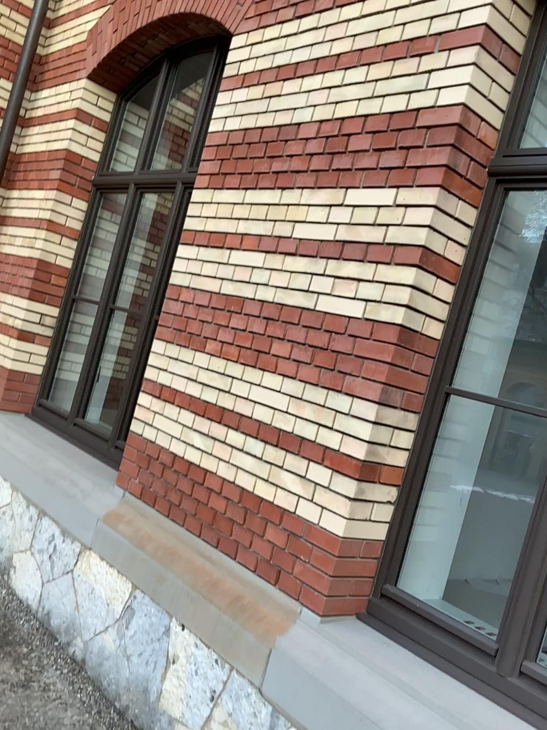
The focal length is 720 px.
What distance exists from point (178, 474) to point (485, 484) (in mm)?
2081

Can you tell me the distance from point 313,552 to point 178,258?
5.54ft

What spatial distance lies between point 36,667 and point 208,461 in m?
1.26

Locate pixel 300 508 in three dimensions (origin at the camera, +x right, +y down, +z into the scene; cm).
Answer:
(10, 54, 268)

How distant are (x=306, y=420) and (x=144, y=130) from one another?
8.97 ft

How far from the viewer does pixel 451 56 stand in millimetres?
2591

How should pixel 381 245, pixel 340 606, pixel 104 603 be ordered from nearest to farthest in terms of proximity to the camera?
pixel 340 606 → pixel 381 245 → pixel 104 603

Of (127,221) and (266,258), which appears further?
(127,221)

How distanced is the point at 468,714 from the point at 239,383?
1.54m

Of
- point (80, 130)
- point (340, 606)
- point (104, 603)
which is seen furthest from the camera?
point (80, 130)

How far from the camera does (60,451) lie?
426cm

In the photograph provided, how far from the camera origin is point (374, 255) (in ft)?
8.83

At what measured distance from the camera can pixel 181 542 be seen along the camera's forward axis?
3.11 meters

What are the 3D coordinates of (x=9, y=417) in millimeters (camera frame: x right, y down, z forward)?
(-1765, 351, 4819)

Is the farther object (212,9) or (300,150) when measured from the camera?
(212,9)

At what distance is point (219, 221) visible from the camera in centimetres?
339

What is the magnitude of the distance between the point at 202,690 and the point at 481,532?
2401 millimetres

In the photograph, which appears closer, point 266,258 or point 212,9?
point 266,258

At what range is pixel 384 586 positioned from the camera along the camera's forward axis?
2592 mm

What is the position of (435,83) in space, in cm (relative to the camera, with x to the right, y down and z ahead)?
(59, -102, 260)

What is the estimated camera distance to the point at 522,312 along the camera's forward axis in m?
4.36

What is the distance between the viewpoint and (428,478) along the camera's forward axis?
8.98ft

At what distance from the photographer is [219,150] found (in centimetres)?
348
